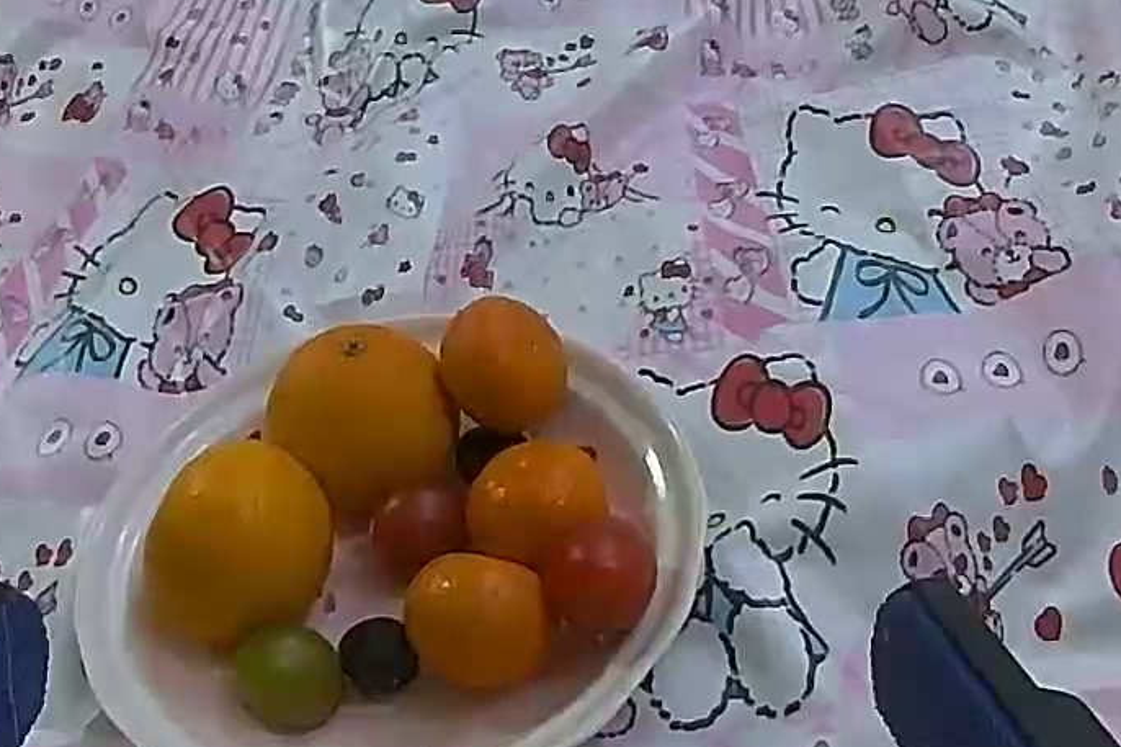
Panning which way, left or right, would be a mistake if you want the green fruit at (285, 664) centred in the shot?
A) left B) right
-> B)
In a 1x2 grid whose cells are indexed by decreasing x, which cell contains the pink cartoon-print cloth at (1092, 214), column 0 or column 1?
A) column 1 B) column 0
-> B)
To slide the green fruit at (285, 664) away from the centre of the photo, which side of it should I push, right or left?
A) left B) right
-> B)
